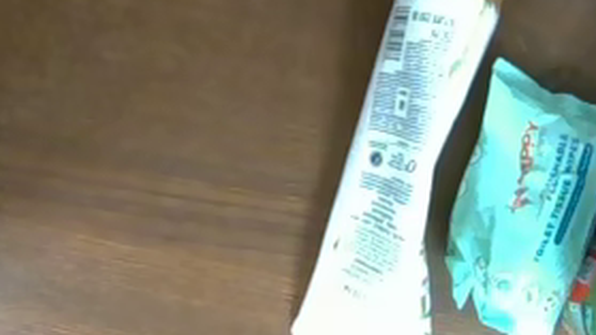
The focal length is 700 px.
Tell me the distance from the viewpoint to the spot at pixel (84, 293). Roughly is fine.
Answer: 363 millimeters.
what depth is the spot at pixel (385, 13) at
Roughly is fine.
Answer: 355 millimeters.
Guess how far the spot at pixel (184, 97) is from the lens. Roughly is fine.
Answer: 355 millimeters.
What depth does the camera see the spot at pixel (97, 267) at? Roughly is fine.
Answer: 362 millimeters.
